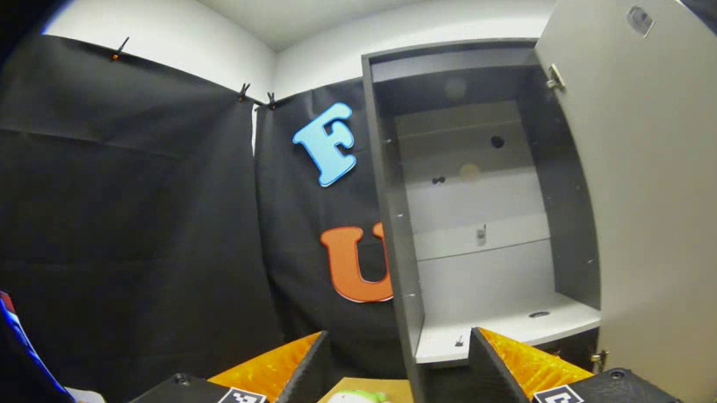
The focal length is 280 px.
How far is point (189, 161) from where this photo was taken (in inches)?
32.25

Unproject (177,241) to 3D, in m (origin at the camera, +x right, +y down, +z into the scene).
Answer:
(-0.582, 0.134, 0.730)

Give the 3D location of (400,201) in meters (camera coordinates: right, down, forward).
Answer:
(0.079, 0.001, 0.518)

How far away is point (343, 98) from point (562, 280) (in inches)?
40.77

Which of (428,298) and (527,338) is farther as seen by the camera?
(428,298)

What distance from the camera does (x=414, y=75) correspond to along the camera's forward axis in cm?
47.2

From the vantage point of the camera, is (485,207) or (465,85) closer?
(465,85)

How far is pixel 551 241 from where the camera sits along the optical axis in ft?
1.77

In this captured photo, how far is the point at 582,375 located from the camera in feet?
0.19

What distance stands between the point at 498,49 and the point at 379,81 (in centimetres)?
25.8

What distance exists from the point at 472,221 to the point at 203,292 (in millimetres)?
839

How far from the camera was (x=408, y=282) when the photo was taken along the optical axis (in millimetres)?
436

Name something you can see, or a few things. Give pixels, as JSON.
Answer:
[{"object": "cabinet door", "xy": [677, 200]}]

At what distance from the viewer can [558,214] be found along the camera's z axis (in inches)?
19.14

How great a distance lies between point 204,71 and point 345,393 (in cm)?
181.7

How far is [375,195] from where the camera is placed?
92.8 centimetres

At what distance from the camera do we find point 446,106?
663 millimetres

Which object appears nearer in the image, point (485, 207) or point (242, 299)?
point (485, 207)
